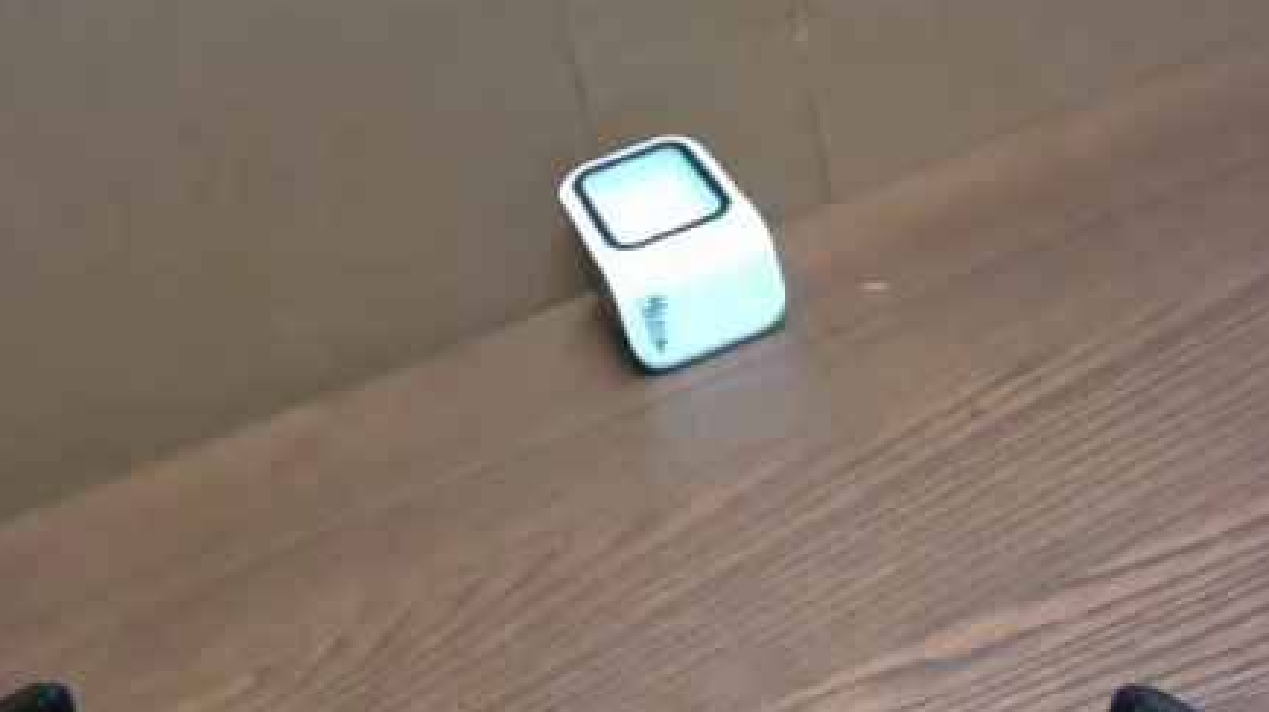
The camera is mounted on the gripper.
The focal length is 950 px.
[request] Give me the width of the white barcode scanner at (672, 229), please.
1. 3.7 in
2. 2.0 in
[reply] 1
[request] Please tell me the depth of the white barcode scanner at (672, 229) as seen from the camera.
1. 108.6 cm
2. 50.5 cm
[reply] 2
